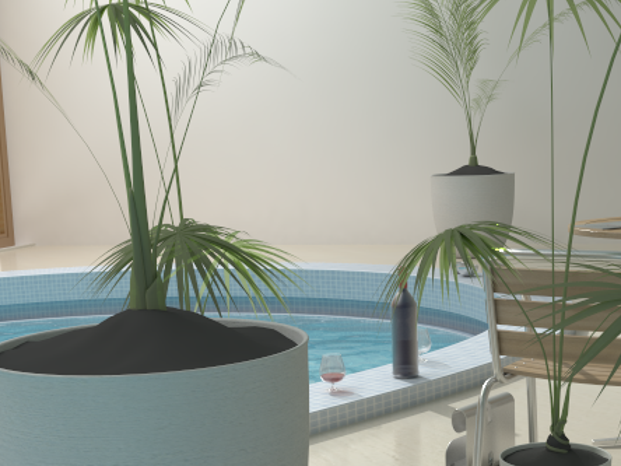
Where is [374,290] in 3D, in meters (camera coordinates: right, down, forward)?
(0.43, 0.39, 8.39)

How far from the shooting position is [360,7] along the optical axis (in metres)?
10.9

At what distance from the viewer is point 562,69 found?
1035cm

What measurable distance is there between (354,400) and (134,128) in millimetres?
2224

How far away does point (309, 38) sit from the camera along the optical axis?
36.4 ft

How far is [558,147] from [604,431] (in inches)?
255

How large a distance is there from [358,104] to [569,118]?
1848 mm

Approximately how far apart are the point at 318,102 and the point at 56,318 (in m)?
3.32

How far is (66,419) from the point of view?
87.6 inches

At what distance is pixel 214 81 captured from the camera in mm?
11457

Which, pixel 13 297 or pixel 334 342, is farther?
pixel 13 297

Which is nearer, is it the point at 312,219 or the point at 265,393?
the point at 265,393

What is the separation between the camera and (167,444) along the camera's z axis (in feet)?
7.29

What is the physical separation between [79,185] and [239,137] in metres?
1.75

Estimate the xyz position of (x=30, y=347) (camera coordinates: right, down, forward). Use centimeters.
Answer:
(-59, 24, 260)

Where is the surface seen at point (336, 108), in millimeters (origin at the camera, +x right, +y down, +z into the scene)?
(230, -1089, 11077)

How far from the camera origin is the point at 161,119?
11.7 m

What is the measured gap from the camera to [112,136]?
11883 millimetres

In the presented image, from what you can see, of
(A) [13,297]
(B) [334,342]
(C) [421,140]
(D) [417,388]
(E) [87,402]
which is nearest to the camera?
(E) [87,402]

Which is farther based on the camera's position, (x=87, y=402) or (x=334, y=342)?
(x=334, y=342)

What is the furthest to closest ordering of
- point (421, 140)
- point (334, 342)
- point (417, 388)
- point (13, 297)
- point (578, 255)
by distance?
point (421, 140), point (13, 297), point (334, 342), point (417, 388), point (578, 255)

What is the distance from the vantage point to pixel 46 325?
28.9 ft

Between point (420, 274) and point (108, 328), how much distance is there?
69 cm
